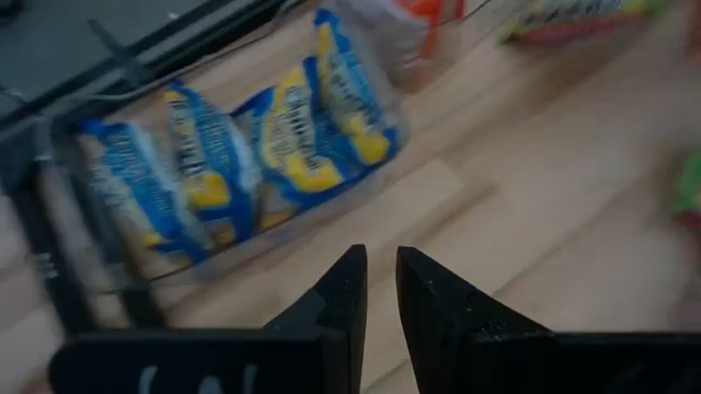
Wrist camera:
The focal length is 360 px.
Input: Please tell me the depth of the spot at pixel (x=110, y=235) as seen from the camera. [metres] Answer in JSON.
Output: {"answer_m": 0.344}
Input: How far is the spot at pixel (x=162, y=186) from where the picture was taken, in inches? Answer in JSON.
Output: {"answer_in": 10.3}
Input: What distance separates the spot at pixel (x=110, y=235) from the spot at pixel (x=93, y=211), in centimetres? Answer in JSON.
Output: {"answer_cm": 3.3}
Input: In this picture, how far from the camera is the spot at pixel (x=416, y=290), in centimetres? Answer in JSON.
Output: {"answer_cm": 8.1}
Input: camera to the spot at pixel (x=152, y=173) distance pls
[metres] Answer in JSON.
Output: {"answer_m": 0.267}
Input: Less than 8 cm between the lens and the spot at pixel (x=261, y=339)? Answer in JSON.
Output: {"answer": true}
